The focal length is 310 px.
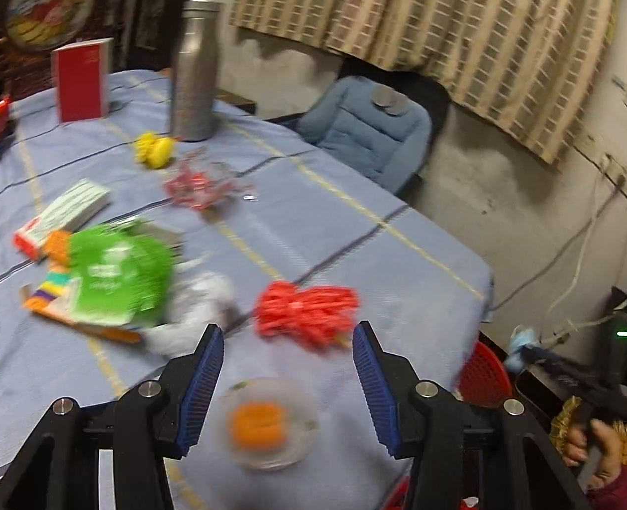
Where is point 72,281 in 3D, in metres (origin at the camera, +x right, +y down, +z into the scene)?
(-0.165, 0.019, 0.163)

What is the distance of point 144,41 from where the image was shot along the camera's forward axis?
1.354 metres

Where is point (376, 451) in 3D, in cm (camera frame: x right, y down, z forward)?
(4.3, 12.5, 16.5)

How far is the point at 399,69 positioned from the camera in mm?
860

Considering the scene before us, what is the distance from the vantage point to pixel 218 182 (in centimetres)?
27.8

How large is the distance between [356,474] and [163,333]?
14.6 cm

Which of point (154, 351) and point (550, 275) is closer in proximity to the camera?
point (154, 351)

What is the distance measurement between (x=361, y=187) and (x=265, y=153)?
0.454 feet

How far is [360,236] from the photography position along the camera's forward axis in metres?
0.330

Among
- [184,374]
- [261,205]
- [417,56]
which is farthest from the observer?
[417,56]

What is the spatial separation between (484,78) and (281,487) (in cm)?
100.9

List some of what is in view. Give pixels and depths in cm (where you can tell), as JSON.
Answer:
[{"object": "pink wrapper", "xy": [195, 186], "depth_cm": 26.3}, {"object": "steel bottle", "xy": [195, 73], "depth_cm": 33.7}, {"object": "carton", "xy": [63, 213], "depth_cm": 21.4}, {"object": "clear cup", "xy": [272, 425]}, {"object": "blue-clothed table", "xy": [339, 233], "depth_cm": 32.5}, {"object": "green packet", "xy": [115, 278], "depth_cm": 16.0}]

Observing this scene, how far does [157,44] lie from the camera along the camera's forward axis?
4.242ft

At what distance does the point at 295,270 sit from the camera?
10.67 inches

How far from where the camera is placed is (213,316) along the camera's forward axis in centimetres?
18.8

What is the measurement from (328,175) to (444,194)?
0.824m

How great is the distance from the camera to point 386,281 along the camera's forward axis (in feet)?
0.948

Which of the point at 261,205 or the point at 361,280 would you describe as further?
the point at 261,205
